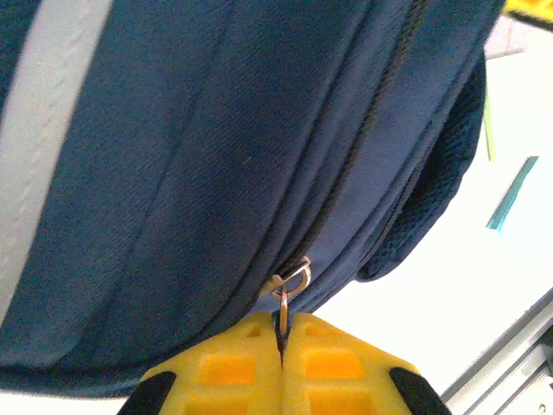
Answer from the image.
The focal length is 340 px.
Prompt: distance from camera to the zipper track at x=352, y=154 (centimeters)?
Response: Roughly 8.1 centimeters from the viewpoint.

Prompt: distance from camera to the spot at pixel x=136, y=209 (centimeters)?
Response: Roughly 7.2 centimeters from the viewpoint.

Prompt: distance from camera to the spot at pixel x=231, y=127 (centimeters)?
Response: Roughly 7.0 centimeters from the viewpoint.

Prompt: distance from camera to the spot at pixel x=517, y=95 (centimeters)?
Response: Roughly 26.4 centimeters from the viewpoint.

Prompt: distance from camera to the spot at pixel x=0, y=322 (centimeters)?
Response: Roughly 7.5 centimeters from the viewpoint.

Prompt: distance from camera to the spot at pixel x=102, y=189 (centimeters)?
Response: Roughly 6.9 centimeters from the viewpoint.

